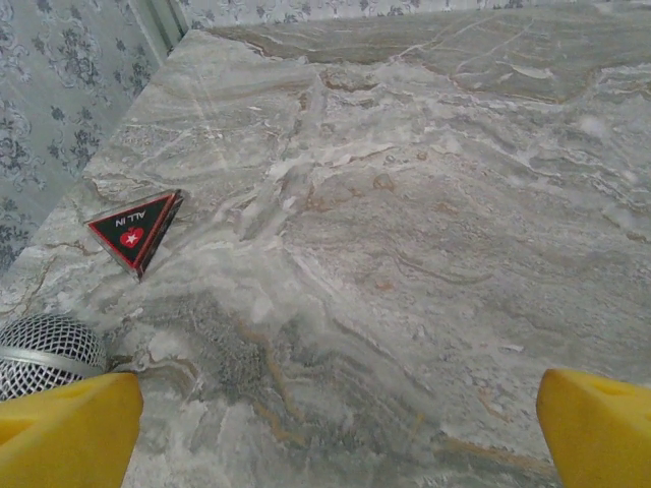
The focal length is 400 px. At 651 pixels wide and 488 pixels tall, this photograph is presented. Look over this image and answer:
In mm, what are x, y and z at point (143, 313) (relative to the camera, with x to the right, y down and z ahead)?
(-104, 39, 222)

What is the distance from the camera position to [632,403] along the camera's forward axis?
7.1 centimetres

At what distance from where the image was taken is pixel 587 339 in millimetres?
178

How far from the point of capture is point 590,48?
0.305m

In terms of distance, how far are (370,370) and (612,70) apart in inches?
11.02

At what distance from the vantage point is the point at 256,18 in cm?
44.4

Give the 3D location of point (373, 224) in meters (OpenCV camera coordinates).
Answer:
(0.025, -0.012, 0.235)

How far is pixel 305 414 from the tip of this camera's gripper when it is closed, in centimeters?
9.4

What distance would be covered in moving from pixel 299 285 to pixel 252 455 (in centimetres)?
8.5

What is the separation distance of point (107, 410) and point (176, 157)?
0.251 meters

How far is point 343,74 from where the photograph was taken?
1.093 feet

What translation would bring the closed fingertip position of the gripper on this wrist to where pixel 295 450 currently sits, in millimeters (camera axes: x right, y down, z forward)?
(-16, 53, 76)

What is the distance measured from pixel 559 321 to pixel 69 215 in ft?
1.026

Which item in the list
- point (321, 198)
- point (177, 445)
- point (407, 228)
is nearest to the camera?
point (177, 445)

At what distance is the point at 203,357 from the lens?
20.1 centimetres

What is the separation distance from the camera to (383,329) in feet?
0.640

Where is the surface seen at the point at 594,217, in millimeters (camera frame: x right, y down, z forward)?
(144, -15, 215)

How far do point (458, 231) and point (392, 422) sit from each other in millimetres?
109

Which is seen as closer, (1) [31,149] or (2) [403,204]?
(2) [403,204]

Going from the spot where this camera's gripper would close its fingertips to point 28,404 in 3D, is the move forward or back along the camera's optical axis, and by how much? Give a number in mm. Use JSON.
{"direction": "back", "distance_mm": 18}

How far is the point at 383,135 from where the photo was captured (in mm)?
280

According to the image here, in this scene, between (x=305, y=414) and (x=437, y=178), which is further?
(x=437, y=178)

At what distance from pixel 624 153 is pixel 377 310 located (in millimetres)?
181

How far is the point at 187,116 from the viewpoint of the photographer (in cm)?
33.2

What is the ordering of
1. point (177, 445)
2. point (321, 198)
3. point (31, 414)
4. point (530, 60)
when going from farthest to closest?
point (530, 60)
point (321, 198)
point (177, 445)
point (31, 414)

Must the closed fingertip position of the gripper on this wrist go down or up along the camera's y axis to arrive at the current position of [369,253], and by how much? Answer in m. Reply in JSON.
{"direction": "up", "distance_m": 0.030}

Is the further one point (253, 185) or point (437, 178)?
point (253, 185)
